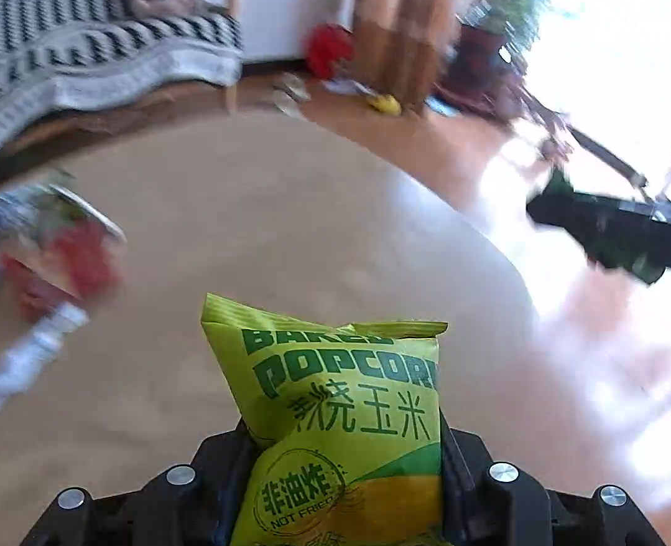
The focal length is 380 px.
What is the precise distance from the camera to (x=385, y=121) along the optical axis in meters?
1.867

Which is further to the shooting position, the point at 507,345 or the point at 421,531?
the point at 507,345

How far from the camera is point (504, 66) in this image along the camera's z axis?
2.175 meters

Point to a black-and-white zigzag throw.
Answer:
[26, 59]

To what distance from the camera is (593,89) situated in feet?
7.631

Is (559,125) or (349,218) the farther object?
(559,125)

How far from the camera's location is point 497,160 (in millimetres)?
1879

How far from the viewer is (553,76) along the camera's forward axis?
8.110 feet

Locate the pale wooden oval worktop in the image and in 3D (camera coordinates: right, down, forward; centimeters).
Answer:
[244, 252], at (-8.0, -1.9, 33.1)

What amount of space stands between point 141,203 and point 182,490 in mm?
358

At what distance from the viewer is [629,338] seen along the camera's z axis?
115.2 centimetres

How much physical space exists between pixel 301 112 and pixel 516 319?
1.662m

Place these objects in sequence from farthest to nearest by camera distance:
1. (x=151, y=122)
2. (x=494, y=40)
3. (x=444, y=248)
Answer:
(x=494, y=40), (x=151, y=122), (x=444, y=248)

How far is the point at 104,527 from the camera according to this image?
56 mm

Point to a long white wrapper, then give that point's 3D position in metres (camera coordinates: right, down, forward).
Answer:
(26, 355), at (-0.225, 0.053, 0.207)

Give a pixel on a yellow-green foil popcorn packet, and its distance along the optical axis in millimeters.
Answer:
(337, 439), 77 millimeters

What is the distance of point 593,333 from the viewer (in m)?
1.124

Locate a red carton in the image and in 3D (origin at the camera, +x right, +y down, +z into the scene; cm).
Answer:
(69, 271), at (-20.3, -0.6, 24.2)

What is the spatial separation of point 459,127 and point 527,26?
103.8cm

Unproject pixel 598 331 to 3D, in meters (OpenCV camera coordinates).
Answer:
(0.952, 0.190, 1.138)

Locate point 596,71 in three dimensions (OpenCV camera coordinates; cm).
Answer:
(205.4, -167.4, 222.5)

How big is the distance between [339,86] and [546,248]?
1.533 m
